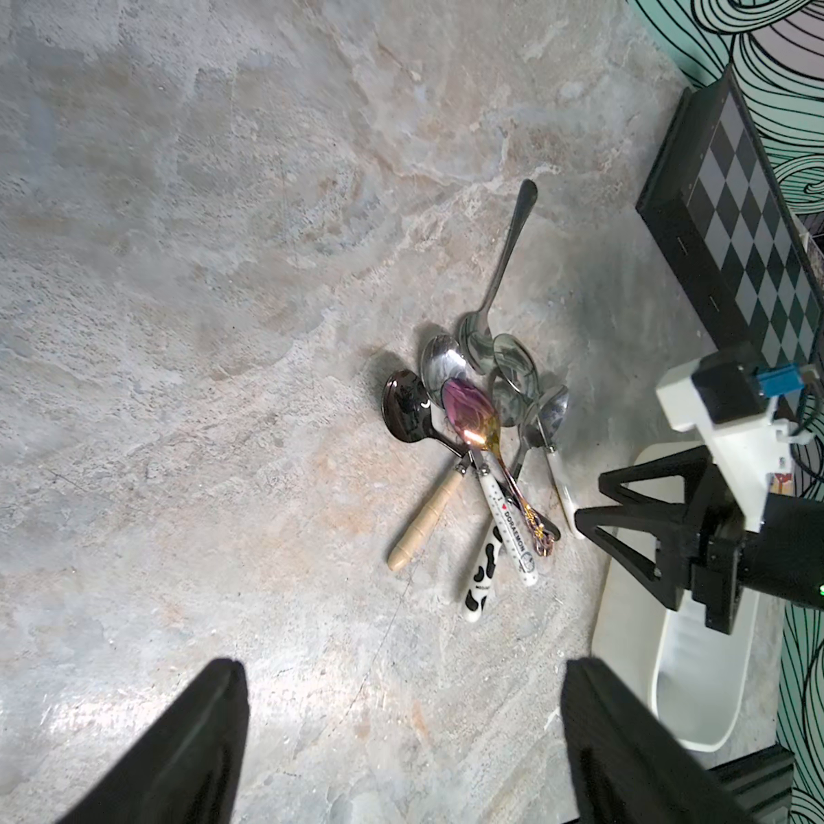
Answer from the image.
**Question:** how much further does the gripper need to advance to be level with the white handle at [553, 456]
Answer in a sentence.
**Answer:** Along the gripper's pointing direction, the white handle at [553, 456] lies ahead of the fingertips by 10.3 in.

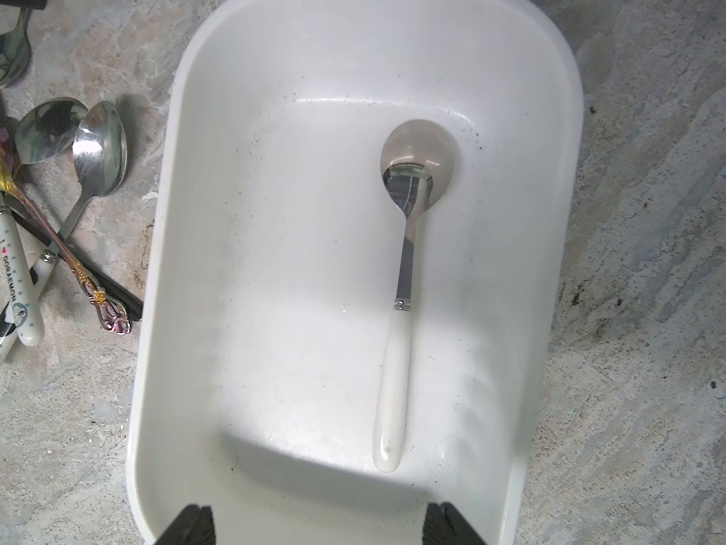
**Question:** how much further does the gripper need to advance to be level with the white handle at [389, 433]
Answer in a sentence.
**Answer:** Along the gripper's pointing direction, the white handle at [389, 433] lies ahead of the fingertips by 3.6 in.

